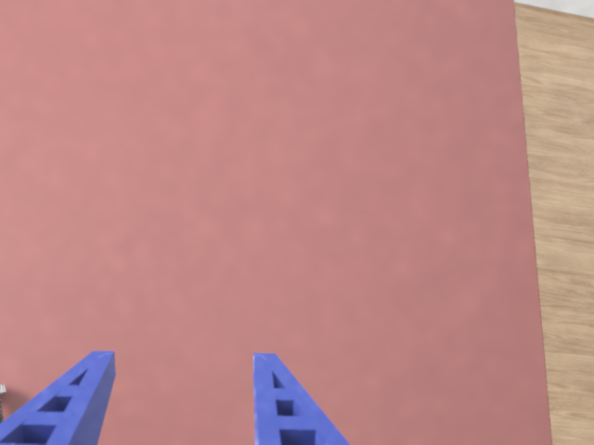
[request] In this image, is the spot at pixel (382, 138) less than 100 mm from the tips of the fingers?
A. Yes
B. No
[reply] B
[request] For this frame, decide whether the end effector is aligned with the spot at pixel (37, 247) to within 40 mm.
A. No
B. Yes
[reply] A
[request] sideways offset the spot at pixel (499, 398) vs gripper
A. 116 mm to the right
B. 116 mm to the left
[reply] A
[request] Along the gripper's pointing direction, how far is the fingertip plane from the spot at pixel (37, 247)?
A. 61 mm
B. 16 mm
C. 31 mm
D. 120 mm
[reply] D
